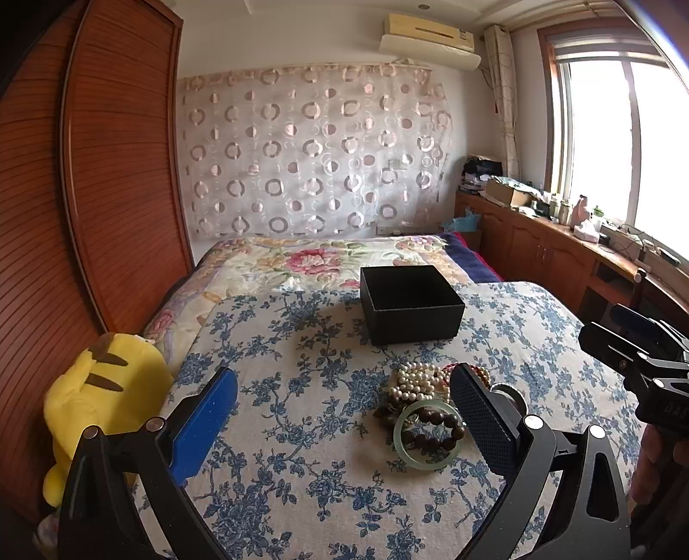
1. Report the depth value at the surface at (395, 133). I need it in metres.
Approximately 1.859 metres
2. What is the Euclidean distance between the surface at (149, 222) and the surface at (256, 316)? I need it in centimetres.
Approximately 86.6 centimetres
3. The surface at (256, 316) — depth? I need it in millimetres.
Approximately 412 millimetres
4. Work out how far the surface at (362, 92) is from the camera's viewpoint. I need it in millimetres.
Approximately 1672 millimetres
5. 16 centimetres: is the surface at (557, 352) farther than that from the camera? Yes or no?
Yes
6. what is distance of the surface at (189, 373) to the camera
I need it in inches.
Approximately 11.6 inches
